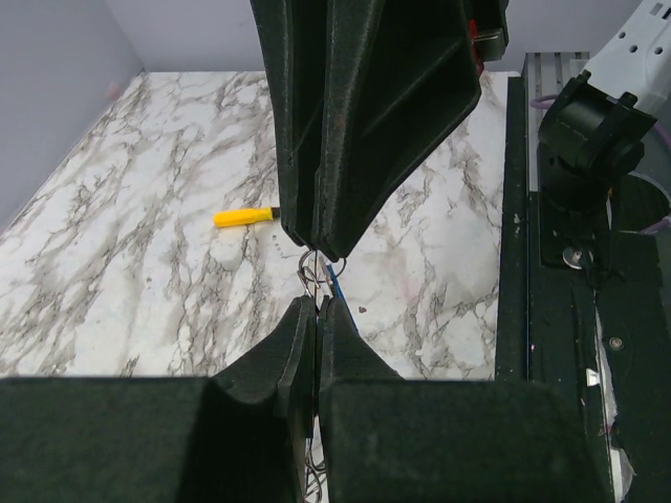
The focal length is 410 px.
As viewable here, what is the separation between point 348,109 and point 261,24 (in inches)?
1.75

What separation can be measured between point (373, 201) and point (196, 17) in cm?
78.0

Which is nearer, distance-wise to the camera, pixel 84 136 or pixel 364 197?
pixel 364 197

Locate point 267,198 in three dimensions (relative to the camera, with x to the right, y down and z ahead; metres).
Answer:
(-0.098, -0.080, 0.568)

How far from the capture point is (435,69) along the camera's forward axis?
0.431ft

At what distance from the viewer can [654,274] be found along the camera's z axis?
0.419 metres

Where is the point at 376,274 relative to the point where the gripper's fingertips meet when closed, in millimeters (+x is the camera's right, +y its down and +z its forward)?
(50, 1, 323)

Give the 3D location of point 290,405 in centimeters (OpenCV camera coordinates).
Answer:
(-0.8, 2.6, 7.1)

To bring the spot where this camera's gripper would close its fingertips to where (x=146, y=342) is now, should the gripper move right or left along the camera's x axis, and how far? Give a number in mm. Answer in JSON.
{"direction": "left", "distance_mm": 213}

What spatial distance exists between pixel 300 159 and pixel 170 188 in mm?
543

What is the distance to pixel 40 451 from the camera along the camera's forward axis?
3.0cm

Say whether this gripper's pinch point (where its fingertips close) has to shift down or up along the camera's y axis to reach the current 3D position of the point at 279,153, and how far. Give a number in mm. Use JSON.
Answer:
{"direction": "up", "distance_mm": 52}

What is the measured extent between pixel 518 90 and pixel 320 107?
0.601 metres

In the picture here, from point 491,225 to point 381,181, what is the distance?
38.9 cm

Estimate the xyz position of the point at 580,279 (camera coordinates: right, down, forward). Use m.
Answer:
(0.254, 0.024, 0.429)

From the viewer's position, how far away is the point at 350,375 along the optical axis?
3.10 inches

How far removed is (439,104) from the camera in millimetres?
146

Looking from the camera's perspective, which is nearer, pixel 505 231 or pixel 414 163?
pixel 414 163

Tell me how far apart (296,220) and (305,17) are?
0.061 m

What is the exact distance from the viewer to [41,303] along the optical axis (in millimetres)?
523

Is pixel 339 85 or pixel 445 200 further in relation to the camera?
pixel 445 200

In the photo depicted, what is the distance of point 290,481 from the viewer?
7.4 centimetres

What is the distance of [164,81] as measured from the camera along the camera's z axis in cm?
79.7

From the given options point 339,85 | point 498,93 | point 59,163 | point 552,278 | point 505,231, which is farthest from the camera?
point 59,163

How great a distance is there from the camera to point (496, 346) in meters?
0.405

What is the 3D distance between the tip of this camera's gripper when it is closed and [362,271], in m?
0.330

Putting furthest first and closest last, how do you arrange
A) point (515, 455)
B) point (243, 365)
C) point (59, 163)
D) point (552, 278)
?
point (59, 163) > point (552, 278) > point (243, 365) > point (515, 455)
